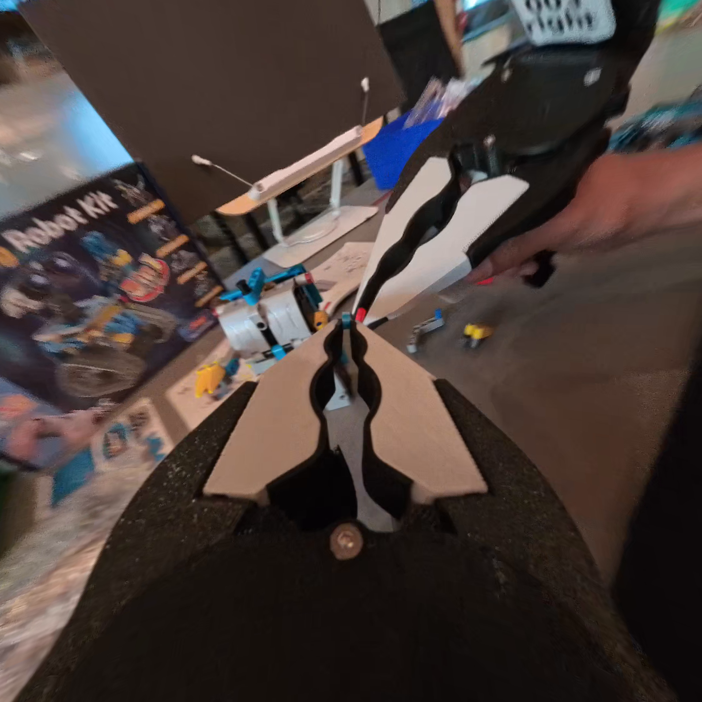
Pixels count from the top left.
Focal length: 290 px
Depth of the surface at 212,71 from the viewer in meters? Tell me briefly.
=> 0.409 m or so.
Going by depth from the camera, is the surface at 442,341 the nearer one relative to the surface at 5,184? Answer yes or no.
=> Yes
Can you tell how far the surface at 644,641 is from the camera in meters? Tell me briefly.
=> Approximately 0.104 m.
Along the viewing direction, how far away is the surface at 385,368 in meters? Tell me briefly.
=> I'd say 0.100 m.
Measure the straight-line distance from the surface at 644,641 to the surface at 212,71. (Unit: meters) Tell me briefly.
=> Roughly 0.649 m in a straight line.
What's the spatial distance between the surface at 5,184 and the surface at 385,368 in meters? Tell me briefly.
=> Straight line: 4.309 m.
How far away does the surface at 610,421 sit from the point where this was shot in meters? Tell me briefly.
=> Roughly 0.172 m from the viewpoint.
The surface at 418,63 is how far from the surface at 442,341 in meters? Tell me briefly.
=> 1.793 m
